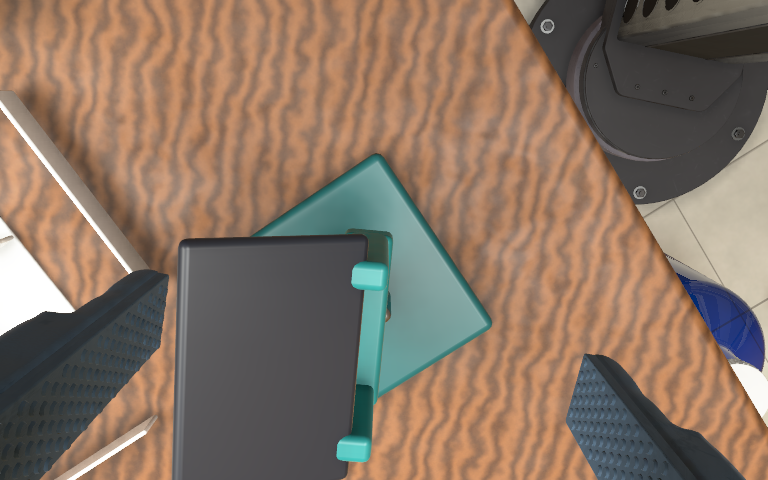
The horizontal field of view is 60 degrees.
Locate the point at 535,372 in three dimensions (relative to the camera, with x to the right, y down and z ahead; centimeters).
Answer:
(13.4, 11.7, 58.5)

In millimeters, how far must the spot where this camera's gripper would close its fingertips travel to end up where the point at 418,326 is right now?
358

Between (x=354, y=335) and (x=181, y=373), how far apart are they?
102 millimetres

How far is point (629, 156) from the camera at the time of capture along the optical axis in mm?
1241

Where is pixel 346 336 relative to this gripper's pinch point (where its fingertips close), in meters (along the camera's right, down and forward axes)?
(-0.019, 0.023, 0.188)

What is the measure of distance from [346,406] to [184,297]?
0.126m

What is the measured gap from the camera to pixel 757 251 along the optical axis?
4.537ft

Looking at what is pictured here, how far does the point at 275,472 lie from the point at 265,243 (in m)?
0.140

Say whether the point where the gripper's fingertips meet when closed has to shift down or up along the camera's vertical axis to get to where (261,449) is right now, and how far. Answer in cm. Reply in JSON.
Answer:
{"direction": "down", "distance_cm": 8.7}

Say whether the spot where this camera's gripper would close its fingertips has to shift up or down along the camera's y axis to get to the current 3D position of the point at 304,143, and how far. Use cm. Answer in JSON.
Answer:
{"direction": "up", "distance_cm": 11.3}

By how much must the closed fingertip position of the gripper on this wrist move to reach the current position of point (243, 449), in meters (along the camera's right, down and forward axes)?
(-0.076, 0.085, 0.170)

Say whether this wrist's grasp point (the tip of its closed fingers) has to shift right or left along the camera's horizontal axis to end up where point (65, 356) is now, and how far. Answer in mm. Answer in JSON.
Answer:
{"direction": "left", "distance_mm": 62}

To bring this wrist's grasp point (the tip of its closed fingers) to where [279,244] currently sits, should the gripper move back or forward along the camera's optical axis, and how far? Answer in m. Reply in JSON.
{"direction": "forward", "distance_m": 0.152}

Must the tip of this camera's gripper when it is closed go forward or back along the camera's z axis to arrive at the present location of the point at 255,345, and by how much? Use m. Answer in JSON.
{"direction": "forward", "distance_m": 0.159}

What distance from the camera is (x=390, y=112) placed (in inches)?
21.14

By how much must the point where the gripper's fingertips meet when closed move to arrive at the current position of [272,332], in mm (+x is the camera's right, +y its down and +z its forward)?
(-58, 17, 162)

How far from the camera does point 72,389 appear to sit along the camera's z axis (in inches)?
5.51

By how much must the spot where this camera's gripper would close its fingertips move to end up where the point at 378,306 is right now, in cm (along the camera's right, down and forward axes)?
(0.0, 1.3, 26.5)

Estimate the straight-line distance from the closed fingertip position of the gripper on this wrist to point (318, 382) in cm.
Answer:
19.5

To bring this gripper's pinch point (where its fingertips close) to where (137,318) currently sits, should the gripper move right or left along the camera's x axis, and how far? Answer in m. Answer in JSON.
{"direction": "left", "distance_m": 0.062}
